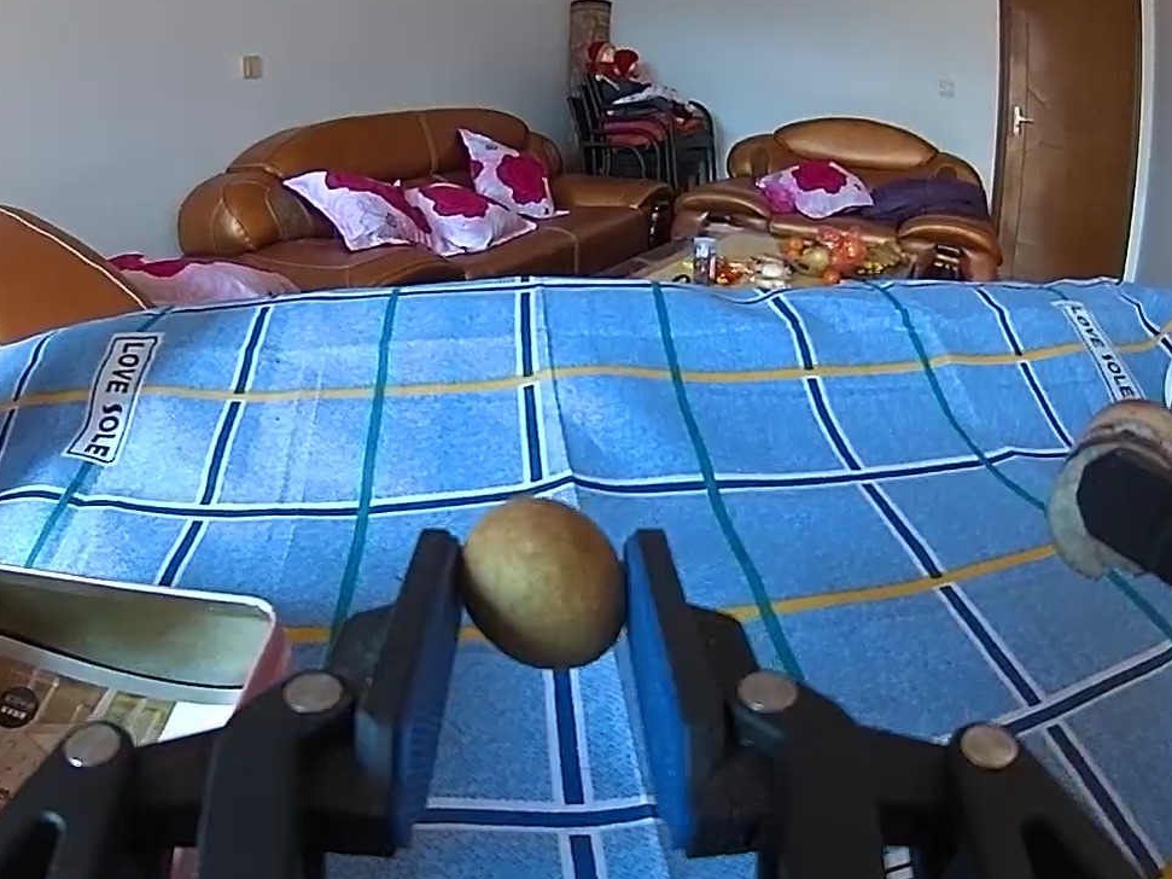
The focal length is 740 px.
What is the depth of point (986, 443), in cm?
34.8
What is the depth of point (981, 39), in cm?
328.1
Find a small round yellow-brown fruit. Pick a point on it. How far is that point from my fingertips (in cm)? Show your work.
Where the fingertips would meet: at (538, 558), depth ≈ 13.1 cm
Small round yellow-brown fruit: at (544, 572), depth ≈ 10.8 cm
Forward = object depth - fingertip depth = 10.8 - 13.1 = -2.3 cm
Right of the fingertips ≈ 0.1 cm
Down from the fingertips ≈ -0.4 cm
Total distance = sqrt(forward^2 + right^2 + down^2) = sqrt((-2.3)^2 + 0.1^2 + (-0.4)^2) = 2.3 cm
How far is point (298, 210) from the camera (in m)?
2.29
